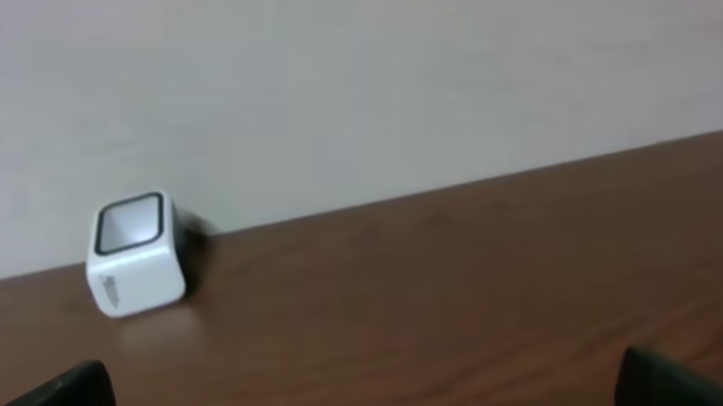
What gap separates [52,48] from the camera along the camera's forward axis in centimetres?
54.6

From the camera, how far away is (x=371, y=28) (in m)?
0.558

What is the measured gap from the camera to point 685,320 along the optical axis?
1.150 feet

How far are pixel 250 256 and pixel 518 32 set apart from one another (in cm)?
39.8

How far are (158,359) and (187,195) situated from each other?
24.4 centimetres

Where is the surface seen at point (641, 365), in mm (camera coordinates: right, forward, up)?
(50, 88, -29)

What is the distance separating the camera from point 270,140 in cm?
59.9

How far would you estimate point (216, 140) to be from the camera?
595 mm

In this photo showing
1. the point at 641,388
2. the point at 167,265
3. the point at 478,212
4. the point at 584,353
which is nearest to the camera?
the point at 641,388

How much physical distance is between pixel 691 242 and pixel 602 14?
28.3 cm

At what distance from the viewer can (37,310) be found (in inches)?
21.90

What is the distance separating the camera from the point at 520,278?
43.5 cm

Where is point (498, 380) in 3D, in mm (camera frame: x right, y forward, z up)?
(93, 335, -121)

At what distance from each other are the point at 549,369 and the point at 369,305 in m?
0.162

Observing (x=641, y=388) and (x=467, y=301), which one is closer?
(x=641, y=388)

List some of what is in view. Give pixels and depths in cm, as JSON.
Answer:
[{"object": "scanner", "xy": [138, 255], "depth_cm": 48.4}]

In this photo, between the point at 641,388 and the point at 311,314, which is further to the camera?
the point at 311,314

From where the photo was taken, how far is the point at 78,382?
8.2cm
